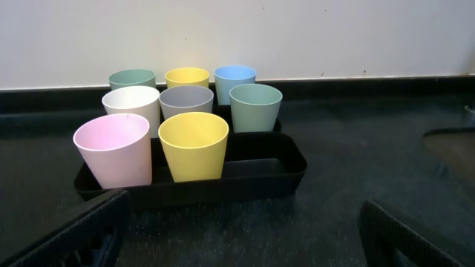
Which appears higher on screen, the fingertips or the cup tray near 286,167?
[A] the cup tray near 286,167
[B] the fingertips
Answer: A
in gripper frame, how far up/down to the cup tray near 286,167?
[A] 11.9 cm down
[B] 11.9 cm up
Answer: A
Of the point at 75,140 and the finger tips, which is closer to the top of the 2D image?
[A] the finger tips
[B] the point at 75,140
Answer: B
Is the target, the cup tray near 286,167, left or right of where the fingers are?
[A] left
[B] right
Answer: B
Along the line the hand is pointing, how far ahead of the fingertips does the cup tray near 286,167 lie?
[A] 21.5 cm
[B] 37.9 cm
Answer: A
